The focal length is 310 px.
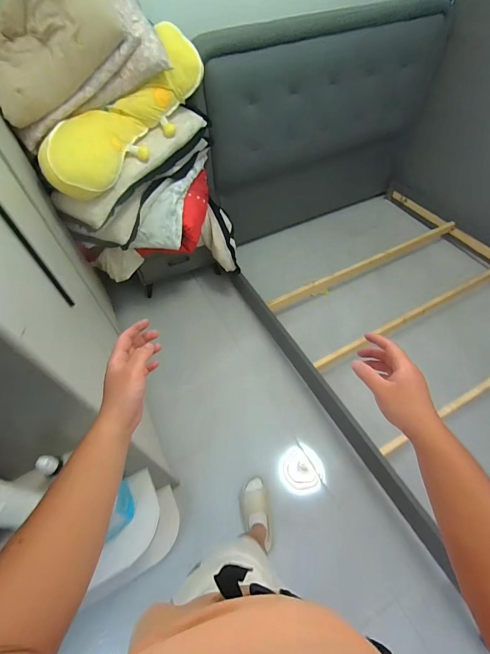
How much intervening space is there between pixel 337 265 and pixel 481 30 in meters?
1.303

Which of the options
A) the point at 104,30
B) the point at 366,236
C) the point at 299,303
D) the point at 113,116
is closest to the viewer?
the point at 104,30

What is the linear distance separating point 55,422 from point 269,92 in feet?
5.456

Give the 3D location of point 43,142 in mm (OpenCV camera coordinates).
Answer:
(-670, -611, 1041)

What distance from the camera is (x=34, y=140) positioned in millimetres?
1061

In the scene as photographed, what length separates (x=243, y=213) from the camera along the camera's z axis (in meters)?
1.866

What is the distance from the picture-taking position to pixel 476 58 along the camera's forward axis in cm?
159.1

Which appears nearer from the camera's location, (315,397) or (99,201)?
(99,201)

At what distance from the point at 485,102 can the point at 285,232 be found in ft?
4.071

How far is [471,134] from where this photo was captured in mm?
1806

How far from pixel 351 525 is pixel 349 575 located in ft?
0.528

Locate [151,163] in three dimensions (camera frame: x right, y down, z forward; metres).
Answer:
(-0.361, -0.633, 1.213)

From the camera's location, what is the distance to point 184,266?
184.1cm

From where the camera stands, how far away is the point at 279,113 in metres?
1.618

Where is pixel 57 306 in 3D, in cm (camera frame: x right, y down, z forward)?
(-46.9, -5.1, 78.5)

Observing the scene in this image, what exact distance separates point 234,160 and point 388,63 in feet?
3.137

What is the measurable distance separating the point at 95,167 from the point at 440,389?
72.37 inches

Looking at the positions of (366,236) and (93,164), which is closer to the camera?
(93,164)

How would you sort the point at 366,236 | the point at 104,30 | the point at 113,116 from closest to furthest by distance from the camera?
the point at 104,30 < the point at 113,116 < the point at 366,236

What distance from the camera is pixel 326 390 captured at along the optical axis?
141.8cm

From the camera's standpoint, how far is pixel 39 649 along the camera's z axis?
28.1 centimetres

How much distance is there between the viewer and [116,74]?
105.1 centimetres

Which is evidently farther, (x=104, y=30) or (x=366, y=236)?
(x=366, y=236)
